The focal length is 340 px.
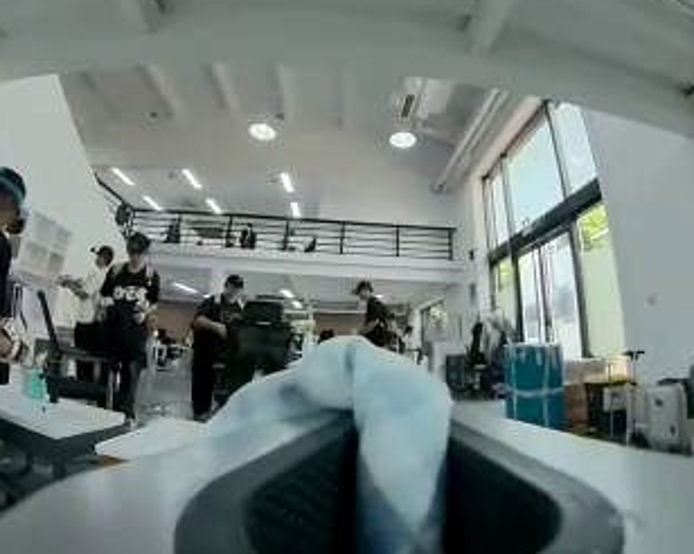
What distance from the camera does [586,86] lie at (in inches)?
64.27

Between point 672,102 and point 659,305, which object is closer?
point 672,102

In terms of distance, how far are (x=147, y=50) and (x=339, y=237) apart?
17.877ft

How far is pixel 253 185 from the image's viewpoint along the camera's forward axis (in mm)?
6933

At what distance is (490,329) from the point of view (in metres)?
5.66

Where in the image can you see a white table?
[43,422]

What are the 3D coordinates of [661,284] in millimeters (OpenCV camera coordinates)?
(2758, 145, 2290)

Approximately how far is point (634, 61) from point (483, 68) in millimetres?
1195

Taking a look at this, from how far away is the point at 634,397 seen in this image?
6.771ft

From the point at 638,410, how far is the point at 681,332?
2.621 ft

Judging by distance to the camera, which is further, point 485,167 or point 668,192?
point 485,167

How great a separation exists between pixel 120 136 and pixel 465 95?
24.173ft

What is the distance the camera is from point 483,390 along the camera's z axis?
579.4 cm

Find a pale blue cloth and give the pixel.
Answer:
[359,383]

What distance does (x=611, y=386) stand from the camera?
2554mm

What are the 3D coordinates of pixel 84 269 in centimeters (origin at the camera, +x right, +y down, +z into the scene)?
(-361.0, -3.0, 417.2)

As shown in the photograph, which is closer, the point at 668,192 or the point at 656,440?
the point at 656,440

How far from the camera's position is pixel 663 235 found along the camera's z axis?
2.25 m

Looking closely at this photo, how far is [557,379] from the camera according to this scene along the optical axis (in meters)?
2.82
